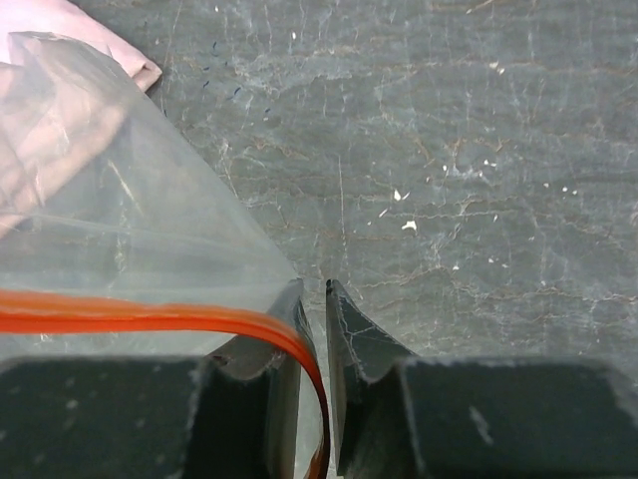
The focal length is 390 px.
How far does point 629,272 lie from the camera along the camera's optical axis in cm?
27.9

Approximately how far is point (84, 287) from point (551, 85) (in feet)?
1.30

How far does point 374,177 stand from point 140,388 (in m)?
0.28

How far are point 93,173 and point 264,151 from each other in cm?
14.0

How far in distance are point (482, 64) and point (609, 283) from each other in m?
0.19

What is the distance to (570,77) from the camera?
0.30 meters

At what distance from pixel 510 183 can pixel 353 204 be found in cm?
12.0

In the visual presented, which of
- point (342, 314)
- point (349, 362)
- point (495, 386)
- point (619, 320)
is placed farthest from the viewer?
point (619, 320)

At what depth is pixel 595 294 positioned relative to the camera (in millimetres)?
280

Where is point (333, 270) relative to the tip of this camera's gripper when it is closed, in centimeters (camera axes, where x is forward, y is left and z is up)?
(14.9, -1.3, -0.6)

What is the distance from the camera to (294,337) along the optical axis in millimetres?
97

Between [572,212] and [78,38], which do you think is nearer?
[572,212]

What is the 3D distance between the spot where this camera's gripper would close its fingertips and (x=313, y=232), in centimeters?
15.5

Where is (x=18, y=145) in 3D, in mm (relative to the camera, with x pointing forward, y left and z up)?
(302, 236, 75)

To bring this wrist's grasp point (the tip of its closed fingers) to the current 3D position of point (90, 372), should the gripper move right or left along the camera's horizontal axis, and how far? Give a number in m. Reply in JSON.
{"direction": "left", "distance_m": 0.018}

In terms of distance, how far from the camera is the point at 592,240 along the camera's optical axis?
11.17 inches

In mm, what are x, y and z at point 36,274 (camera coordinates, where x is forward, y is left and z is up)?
(313, 230, -28)

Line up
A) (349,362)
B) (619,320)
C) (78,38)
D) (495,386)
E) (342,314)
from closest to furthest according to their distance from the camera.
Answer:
(495,386) → (349,362) → (342,314) → (619,320) → (78,38)

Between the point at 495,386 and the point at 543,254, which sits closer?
the point at 495,386

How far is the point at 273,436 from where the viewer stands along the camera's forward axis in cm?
6.2

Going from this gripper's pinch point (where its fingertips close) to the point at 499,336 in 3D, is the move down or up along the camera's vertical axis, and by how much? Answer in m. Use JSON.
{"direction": "down", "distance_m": 0.053}

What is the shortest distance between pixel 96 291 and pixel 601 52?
434 mm

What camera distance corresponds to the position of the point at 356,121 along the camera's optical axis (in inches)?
12.12

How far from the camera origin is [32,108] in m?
0.30

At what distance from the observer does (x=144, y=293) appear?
300 millimetres

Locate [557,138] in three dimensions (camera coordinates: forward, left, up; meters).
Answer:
(0.293, -0.182, 0.078)
